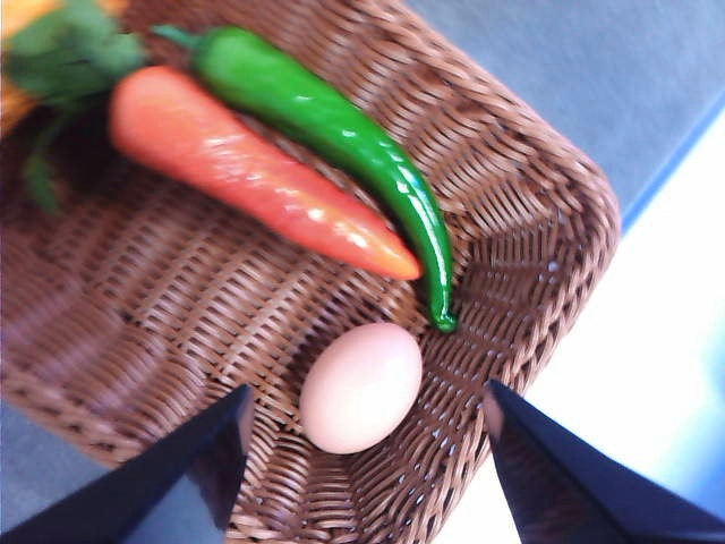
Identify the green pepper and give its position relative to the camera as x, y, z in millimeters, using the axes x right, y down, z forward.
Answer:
(-55, -83, 211)
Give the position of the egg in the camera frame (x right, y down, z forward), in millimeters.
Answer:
(-7, 46, 207)
